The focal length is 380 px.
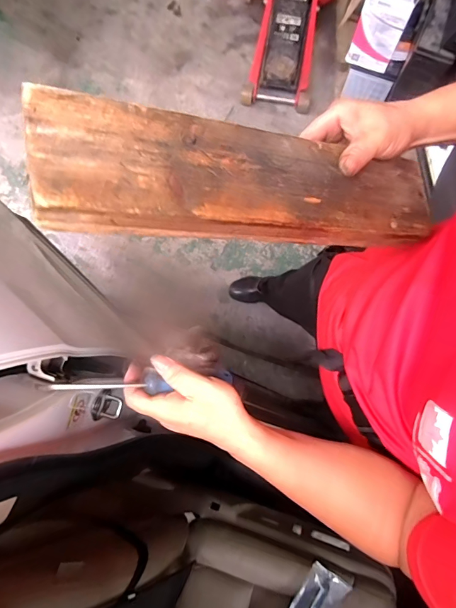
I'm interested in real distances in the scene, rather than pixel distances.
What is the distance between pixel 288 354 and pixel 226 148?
1237mm

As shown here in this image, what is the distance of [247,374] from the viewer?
4.951 feet

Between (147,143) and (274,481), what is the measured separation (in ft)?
1.12

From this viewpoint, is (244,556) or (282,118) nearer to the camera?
(244,556)

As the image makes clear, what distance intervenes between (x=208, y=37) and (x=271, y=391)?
1562mm

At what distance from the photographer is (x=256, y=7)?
173.9 cm

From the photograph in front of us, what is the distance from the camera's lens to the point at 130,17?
1.72 metres

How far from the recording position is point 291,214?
337mm

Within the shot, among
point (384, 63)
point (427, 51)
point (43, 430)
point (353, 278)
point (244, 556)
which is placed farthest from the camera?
point (384, 63)

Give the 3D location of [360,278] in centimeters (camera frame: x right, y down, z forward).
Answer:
(16.7, -3.2, 48.4)

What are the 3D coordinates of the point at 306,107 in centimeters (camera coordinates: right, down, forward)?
(32.8, -82.4, 160.6)

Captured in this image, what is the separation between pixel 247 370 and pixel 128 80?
132.8cm

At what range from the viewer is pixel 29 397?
46.4 centimetres

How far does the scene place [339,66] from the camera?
5.616 feet

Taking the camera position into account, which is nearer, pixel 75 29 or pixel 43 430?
pixel 43 430

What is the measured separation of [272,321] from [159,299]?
0.46 meters

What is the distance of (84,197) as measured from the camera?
0.863 ft

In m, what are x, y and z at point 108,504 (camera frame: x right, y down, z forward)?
(-0.178, 0.299, 0.572)

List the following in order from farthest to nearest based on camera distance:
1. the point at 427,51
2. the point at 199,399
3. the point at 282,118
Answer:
the point at 282,118
the point at 427,51
the point at 199,399

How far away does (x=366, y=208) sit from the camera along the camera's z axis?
0.38 meters

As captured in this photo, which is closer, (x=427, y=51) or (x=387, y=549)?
(x=387, y=549)

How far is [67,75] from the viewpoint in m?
1.62

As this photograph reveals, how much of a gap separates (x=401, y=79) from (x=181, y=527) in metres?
1.56
